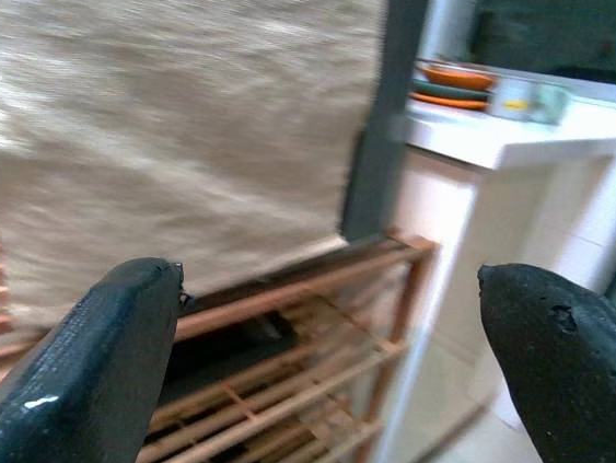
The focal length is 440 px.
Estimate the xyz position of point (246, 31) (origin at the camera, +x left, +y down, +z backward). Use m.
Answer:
(0.045, -0.147, -0.324)

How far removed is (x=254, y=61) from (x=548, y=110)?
82.8 centimetres

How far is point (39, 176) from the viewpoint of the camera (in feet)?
0.917

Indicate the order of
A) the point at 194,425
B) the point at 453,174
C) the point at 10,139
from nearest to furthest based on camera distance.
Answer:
the point at 10,139, the point at 194,425, the point at 453,174

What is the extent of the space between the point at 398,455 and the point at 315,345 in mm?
347

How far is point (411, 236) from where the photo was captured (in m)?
0.672

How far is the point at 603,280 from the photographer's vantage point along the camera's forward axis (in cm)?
100.1

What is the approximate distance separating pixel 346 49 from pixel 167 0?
0.166m

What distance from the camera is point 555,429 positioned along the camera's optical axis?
0.247ft

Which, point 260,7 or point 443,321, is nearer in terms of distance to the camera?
point 260,7

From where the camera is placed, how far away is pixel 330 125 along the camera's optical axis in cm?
41.9

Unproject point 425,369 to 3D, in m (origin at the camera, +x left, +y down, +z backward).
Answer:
(-0.198, 0.234, -0.755)

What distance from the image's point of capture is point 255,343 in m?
0.620

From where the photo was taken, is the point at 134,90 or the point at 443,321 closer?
the point at 134,90

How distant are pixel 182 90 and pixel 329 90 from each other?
0.142 metres

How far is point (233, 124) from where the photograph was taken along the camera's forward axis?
1.143ft

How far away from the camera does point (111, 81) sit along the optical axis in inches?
11.08

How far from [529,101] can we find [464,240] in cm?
44.1

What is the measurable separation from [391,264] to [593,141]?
515mm

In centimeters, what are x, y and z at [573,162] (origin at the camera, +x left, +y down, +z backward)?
(-49.3, -12.8, -82.8)

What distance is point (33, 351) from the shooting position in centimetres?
6.2

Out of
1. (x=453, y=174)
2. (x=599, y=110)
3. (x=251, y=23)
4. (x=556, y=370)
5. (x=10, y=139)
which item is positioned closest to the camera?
(x=556, y=370)
